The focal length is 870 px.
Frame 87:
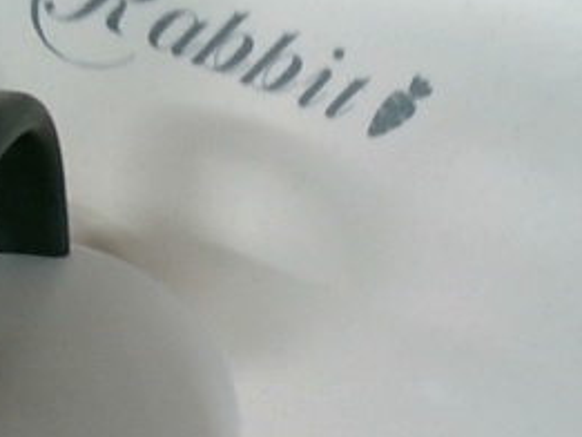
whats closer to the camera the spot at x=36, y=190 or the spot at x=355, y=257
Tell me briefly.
The spot at x=36, y=190 is the nearer one.
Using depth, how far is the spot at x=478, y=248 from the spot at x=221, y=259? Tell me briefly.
6.1 centimetres or so.
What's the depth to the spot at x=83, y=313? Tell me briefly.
14.0 centimetres or so.
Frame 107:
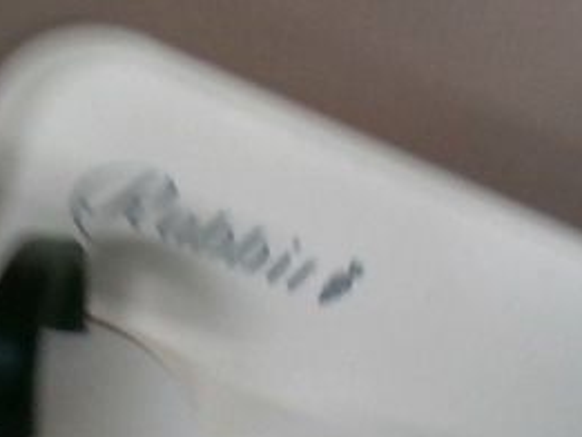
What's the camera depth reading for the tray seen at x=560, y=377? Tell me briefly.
It's roughly 26.8 centimetres from the lens.
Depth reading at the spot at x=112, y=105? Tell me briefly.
It's roughly 23.9 centimetres from the lens.
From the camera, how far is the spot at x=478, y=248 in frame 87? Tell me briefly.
20.5 centimetres or so.
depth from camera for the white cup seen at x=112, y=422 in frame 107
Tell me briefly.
Roughly 21.3 centimetres from the viewpoint.
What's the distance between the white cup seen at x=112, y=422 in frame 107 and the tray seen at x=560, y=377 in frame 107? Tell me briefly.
It's about 14.0 centimetres.
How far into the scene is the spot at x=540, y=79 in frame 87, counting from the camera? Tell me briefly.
It's 18.9 centimetres away.
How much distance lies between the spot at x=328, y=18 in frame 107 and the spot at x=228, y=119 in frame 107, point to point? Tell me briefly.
Around 3.9 centimetres, point to point.
